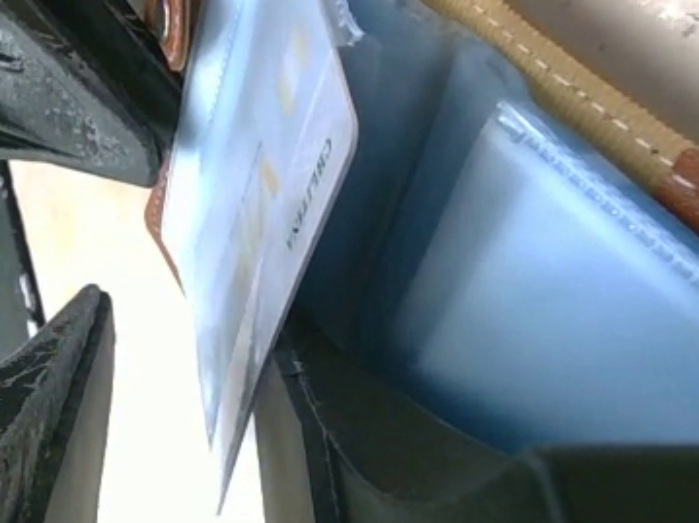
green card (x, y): No green card in this image
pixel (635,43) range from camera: 10.2 centimeters
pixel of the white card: (259,172)
